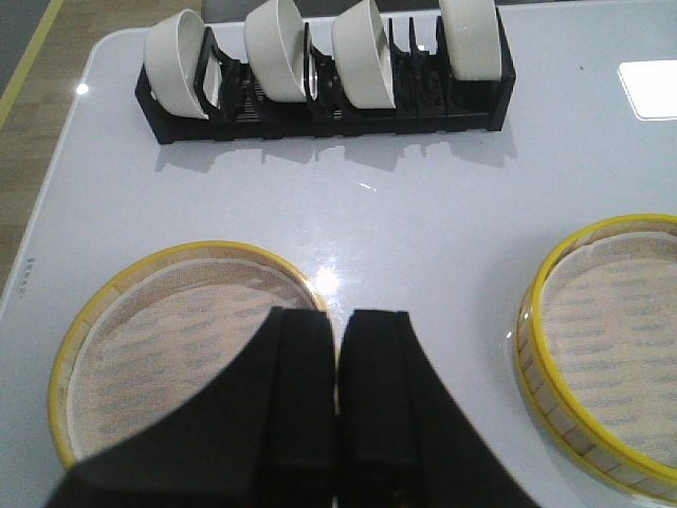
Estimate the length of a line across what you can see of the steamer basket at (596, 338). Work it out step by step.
Actual size ~ 19.7 cm
Edges: (596, 223), (596, 475)
Apparent size = 475 - 223 = 252 px
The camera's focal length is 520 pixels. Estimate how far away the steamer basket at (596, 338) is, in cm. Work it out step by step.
Distance = focal length * actual size / apparent size = 520 * 19.7 / 252 = 40.7 cm
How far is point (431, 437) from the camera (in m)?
0.08
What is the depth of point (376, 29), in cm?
55.1
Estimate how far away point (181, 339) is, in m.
0.46
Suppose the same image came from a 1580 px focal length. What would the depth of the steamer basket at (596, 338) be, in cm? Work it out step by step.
Distance = focal length * actual size / apparent size = 1580 * 19.7 / 252 = 123.5 cm
